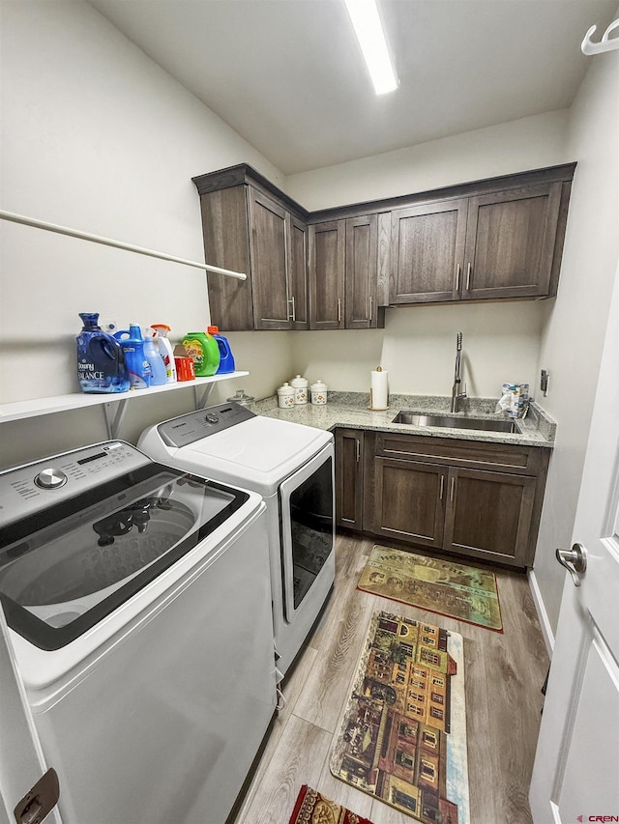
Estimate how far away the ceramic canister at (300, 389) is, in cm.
272.3
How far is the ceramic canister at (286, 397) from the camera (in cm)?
259.9
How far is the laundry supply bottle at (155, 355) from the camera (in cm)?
141.5
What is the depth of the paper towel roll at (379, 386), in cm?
252.3
